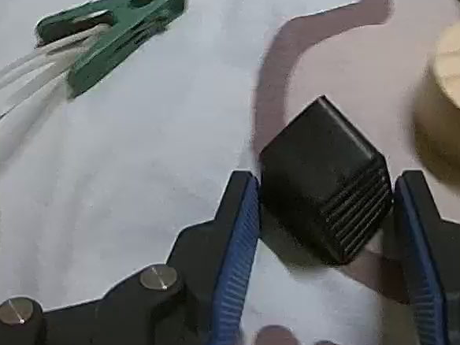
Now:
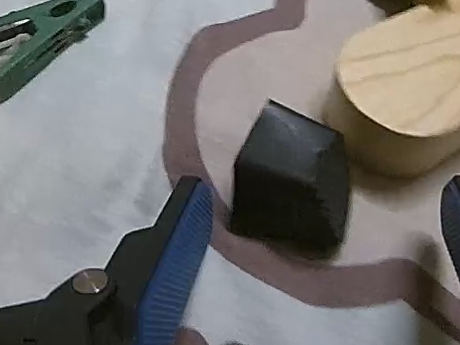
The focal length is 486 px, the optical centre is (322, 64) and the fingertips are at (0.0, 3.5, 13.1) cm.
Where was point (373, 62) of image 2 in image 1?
out of view
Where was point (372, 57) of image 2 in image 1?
out of view
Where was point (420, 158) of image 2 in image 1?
out of view
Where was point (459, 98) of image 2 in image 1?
out of view
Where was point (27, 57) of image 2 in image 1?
[107, 49]
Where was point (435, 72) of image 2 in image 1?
out of view
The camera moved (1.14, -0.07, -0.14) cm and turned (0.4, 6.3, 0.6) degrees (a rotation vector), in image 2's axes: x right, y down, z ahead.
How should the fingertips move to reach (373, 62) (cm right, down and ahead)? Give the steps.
Match in image 1: out of view, so can't triangulate
Estimated depth ≈ 13.9 cm
Right of the camera = (x − centre x) × depth ÷ focal length = (373 − 322) × 13.9 ÷ 486 = 1.5 cm
Down from the camera = (y − centre y) × depth ÷ focal length = (62 − 64) × 13.9 ÷ 486 = -0.1 cm
From the fingertips = (right, down, depth) − fingertips = (1.5, -0.1, 13.9) − (0.0, 3.5, 13.1) = (1.5, -3.6, 0.8) cm
Between the fingers? no
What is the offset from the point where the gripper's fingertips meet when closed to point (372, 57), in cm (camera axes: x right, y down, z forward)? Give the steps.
Match in image 1: out of view, so can't triangulate
Estimated depth ≈ 14.0 cm
Right of the camera = (x − centre x) × depth ÷ focal length = (372 − 322) × 14.0 ÷ 486 = 1.4 cm
Down from the camera = (y − centre y) × depth ÷ focal length = (57 − 64) × 14.0 ÷ 486 = -0.2 cm
From the fingertips = (right, down, depth) − fingertips = (1.4, -0.2, 14.0) − (0.0, 3.5, 13.1) = (1.4, -3.7, 0.9) cm
Between the fingers? no
